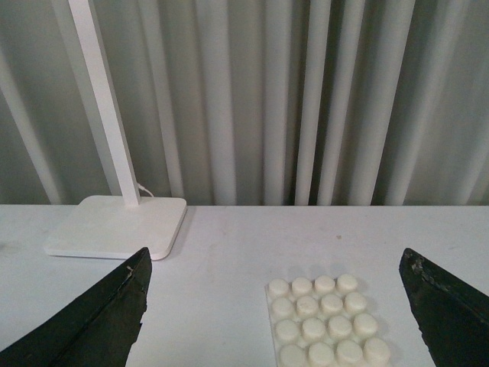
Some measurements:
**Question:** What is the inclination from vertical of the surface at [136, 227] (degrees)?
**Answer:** 89

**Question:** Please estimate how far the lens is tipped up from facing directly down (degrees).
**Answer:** 60

